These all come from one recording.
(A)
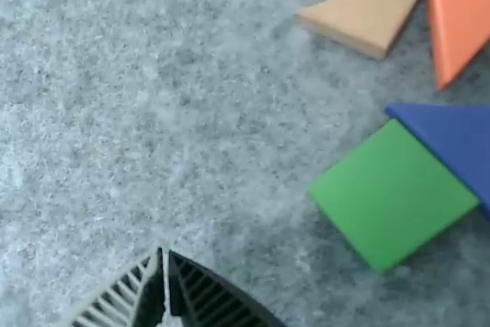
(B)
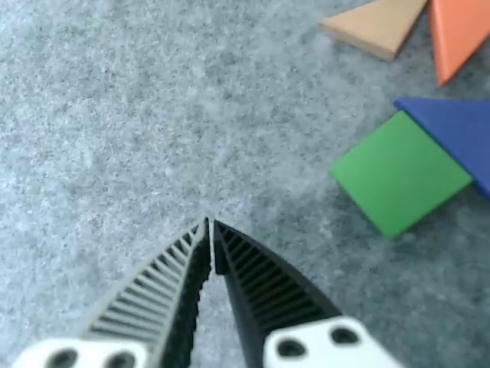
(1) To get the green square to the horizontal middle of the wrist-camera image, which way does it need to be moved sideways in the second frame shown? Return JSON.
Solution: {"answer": "left"}
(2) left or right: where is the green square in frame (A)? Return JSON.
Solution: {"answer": "right"}
